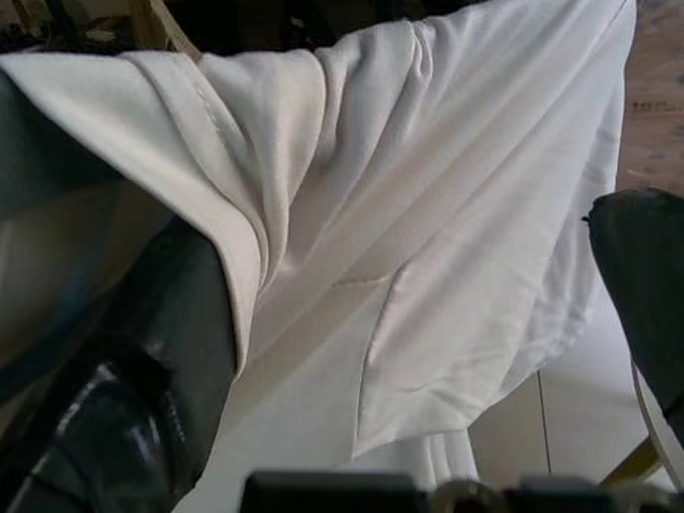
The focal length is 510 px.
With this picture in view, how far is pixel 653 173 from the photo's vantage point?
42.09 inches

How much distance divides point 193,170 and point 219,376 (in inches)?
1.39

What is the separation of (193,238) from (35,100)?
30 millimetres

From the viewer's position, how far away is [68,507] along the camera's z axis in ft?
0.211

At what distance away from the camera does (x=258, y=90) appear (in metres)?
0.093

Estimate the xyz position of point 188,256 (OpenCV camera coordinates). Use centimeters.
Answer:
(-2.1, 0.0, 7.0)

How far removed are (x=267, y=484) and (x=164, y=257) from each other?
0.032m

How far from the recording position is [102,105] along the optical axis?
0.255ft

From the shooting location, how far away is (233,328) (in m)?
0.078

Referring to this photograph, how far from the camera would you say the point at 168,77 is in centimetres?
8.3

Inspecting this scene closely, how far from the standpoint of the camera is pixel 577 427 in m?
0.843

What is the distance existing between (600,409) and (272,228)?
92.5 cm

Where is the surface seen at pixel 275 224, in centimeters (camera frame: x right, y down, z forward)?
(-1.3, -0.6, 9.8)

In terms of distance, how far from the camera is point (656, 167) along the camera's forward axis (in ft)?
3.462

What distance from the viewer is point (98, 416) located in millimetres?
69

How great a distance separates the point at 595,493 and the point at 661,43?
42.99 inches

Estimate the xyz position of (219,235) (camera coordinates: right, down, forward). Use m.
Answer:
(-0.019, -0.003, 0.078)

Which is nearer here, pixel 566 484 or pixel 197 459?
pixel 566 484

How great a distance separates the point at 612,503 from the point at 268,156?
0.240 feet
